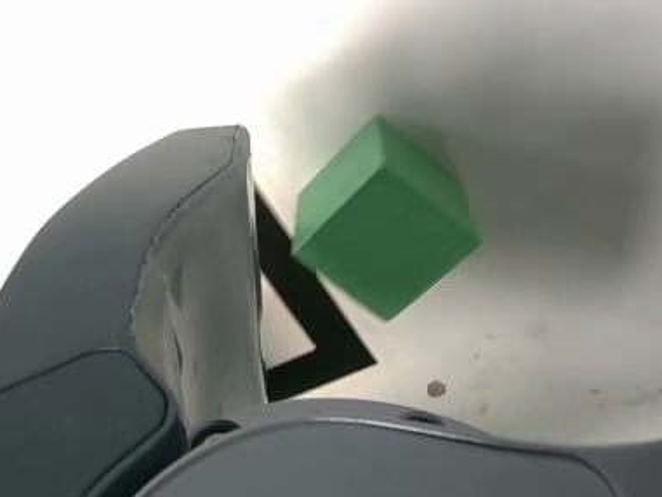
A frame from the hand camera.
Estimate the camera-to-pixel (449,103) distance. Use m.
approximately 0.223 m
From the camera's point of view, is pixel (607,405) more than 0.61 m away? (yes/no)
no
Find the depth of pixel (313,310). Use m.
approximately 0.267 m
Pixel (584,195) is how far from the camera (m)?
approximately 0.240 m
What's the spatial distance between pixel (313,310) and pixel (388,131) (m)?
approximately 0.081 m
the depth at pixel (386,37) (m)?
approximately 0.212 m
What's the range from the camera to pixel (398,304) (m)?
approximately 0.216 m
